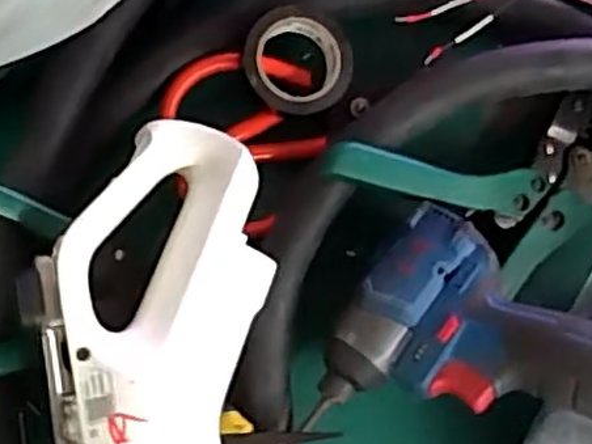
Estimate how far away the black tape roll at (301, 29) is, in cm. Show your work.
Opposite edges: (241, 62), (353, 62)
Actual size ≈ 6.9 cm
Size in the image = 353 - 241 = 112 px
Focal length ≈ 840 px
Depth = focal length · actual size / size in the image = 840 · 6.9 / 112 = 51.8 cm
